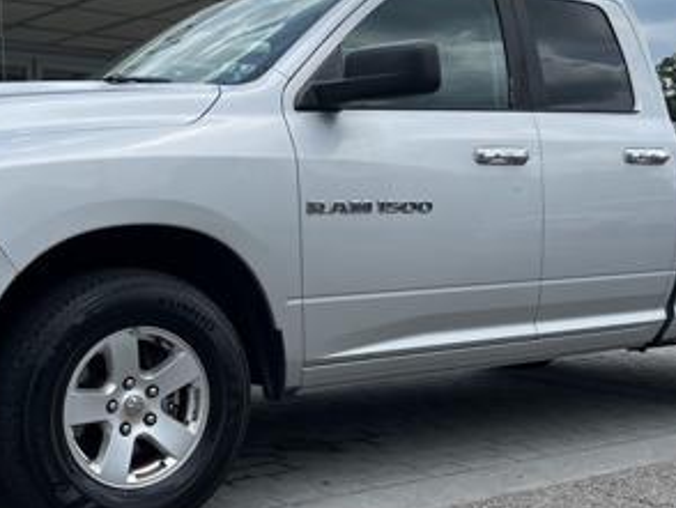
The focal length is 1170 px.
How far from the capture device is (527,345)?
4940 millimetres

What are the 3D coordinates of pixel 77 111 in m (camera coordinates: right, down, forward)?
(-0.85, -0.46, 3.79)

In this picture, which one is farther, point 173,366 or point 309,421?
point 309,421

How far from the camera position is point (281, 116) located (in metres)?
4.14

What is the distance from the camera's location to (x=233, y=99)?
407cm

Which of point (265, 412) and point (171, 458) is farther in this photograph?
point (265, 412)

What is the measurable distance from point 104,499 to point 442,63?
2.22 m

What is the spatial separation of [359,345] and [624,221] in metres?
1.50

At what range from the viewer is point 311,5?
4.59 m

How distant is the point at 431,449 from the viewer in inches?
208

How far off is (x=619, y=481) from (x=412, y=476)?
0.84 meters

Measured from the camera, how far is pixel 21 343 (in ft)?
11.6

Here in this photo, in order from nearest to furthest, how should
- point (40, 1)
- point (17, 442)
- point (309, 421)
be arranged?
point (17, 442) < point (309, 421) < point (40, 1)

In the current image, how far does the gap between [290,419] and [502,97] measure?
1991mm

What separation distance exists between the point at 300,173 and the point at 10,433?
4.41 ft

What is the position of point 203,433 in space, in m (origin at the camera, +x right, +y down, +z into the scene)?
(-0.46, 0.61, 3.92)

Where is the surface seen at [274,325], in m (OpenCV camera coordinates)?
(-0.23, 0.25, 4.14)

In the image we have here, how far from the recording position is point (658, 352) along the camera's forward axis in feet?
28.0

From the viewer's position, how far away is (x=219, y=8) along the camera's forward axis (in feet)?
17.3

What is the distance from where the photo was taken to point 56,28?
37.9 ft

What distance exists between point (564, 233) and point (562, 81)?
0.70 m

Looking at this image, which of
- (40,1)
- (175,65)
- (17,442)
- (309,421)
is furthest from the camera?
(40,1)

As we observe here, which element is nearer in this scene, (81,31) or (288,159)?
(288,159)
